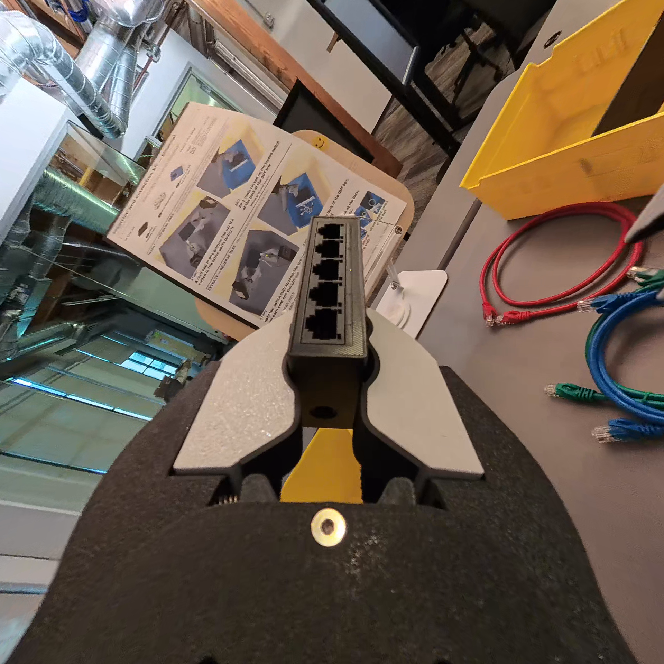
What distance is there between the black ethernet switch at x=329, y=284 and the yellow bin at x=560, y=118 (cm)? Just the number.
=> 59.2
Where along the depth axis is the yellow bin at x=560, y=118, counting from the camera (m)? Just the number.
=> 0.442
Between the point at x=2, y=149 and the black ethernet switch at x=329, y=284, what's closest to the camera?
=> black ethernet switch at x=329, y=284
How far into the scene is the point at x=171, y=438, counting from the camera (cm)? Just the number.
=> 6.8
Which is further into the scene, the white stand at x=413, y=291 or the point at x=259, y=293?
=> white stand at x=413, y=291
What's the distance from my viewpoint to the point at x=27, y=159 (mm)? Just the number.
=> 1927
